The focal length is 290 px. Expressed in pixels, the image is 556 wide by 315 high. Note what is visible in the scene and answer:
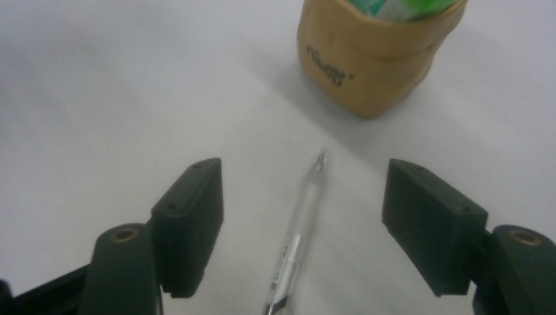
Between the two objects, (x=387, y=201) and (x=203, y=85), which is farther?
(x=203, y=85)

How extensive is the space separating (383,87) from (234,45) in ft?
0.41

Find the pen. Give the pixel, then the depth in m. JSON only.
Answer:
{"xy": [298, 239], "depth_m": 0.156}

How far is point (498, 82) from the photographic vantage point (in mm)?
186

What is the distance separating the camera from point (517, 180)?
16.0 cm

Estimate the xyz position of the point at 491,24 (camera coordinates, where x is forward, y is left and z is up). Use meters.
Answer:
(0.205, -0.155, 0.097)

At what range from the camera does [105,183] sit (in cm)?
19.0

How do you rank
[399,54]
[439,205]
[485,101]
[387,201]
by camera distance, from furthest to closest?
[485,101]
[399,54]
[387,201]
[439,205]

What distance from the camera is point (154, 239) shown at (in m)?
0.07

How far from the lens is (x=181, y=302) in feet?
0.51

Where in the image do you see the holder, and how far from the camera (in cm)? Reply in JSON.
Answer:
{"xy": [366, 55], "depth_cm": 13.7}

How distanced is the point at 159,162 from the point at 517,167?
22.0 cm

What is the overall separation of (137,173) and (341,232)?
137 mm

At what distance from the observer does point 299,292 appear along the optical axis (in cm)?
15.1

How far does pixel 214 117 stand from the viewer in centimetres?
20.1

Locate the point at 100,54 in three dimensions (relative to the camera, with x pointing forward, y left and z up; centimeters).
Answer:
(23.8, 14.9, 8.7)

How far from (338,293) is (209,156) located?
11.3cm

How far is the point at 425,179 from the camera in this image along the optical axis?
0.274ft

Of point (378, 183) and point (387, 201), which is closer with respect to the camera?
point (387, 201)
